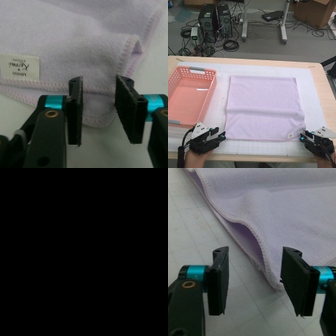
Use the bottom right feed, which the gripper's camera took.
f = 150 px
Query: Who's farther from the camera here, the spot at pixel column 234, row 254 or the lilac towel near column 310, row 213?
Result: The lilac towel near column 310, row 213
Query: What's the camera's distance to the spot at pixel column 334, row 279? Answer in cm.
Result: About 7.7 cm
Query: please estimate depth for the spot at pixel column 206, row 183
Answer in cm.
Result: About 15.5 cm
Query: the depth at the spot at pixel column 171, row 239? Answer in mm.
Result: About 123 mm
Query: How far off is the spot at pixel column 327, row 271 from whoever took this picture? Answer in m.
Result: About 0.081 m
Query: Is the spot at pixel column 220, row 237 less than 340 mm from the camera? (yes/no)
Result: Yes
